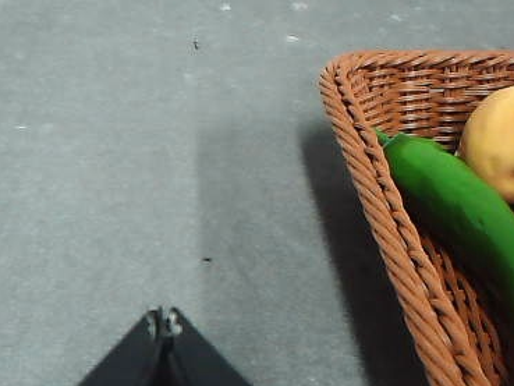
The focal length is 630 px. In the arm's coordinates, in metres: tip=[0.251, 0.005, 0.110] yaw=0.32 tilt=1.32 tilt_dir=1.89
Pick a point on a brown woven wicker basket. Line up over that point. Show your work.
Brown woven wicker basket: pixel (424, 92)
Going straight down, the gripper lands: below the image
Gap right in the image ≈ 0.136 m
Gap up in the image ≈ 0.212 m
Image right, in the arm's axes = (cos(yaw), sin(yaw)) = (cos(0.32), sin(0.32)) = (0.949, 0.315)
Image up, in the arm's axes = (-sin(yaw), cos(yaw)) = (-0.315, 0.949)
Move = gap right × image right + gap up × image up = 0.136 × (0.949, 0.315) + 0.212 × (-0.315, 0.949) = (0.062, 0.244) m
Goal = tip + move = (0.251, 0.005) + (0.062, 0.244) = (0.313, 0.249) m
Distance to move = √(0.062² + 0.244²) = 0.252 m
Lined up before moving (within 0.02 m)? 0.252 ≥ 0.02, so no
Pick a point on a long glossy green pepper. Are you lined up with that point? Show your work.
Long glossy green pepper: pixel (454, 204)
Going straight down, the gripper lands: below the image
Gap right in the image ≈ 0.126 m
Gap up in the image ≈ 0.132 m
Image right, in the arm's axes = (cos(yaw), sin(yaw)) = (cos(0.32), sin(0.32)) = (0.949, 0.315)
Image up, in the arm's axes = (-sin(yaw), cos(yaw)) = (-0.315, 0.949)
Move = gap right × image right + gap up × image up = 0.126 × (0.949, 0.315) + 0.132 × (-0.315, 0.949) = (0.078, 0.165) m
Goal = tip + move = (0.251, 0.005) + (0.078, 0.165) = (0.329, 0.170) m
Distance to move = √(0.078² + 0.165²) = 0.183 m
Lined up (within 0.02 m)? 0.183 ≥ 0.02, so no
